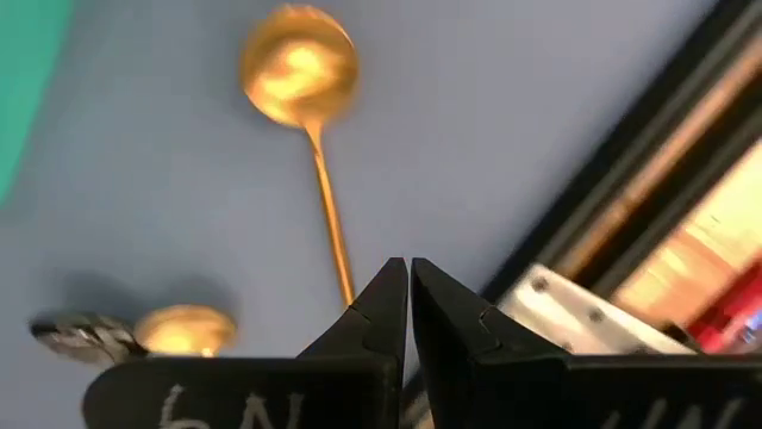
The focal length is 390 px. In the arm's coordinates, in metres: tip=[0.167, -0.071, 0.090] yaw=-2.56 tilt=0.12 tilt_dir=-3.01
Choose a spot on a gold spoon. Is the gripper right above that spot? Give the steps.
Gold spoon: pixel (300, 57)
Where the gripper would land: (377, 164)
Error right in the image ≈ -0.034 m
Error up in the image ≈ 0.054 m
Image right, in the arm's axes = (cos(yaw), sin(yaw)) = (cos(-2.56), sin(-2.56)) = (-0.836, -0.549)
Image up, in the arm's axes = (-sin(yaw), cos(yaw)) = (0.549, -0.836)
Move = error right · image right + error up · image up = -0.034 · (-0.836, -0.549) + 0.054 · (0.549, -0.836) = (0.058, -0.026) m
Goal = tip + move = (0.167, -0.071) + (0.058, -0.026) = (0.225, -0.097) m
Length of the move = √(0.058² + (-0.026)²) = 0.064 m
Lined up (within 0.02 m)? 0.064 ≥ 0.02, so no
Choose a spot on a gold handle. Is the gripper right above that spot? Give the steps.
Gold handle: pixel (313, 129)
Where the gripper would land: (377, 164)
Error right in the image ≈ -0.031 m
Error up in the image ≈ 0.023 m
Image right, in the arm's axes = (cos(yaw), sin(yaw)) = (cos(-2.56), sin(-2.56)) = (-0.836, -0.549)
Image up, in the arm's axes = (-sin(yaw), cos(yaw)) = (0.549, -0.836)
Move = error right · image right + error up · image up = -0.031 · (-0.836, -0.549) + 0.023 · (0.549, -0.836) = (0.039, -0.002) m
Goal = tip + move = (0.167, -0.071) + (0.039, -0.002) = (0.206, -0.073) m
Length of the move = √(0.039² + (-0.002)²) = 0.039 m
Lined up (within 0.02 m)? 0.039 ≥ 0.02, so no
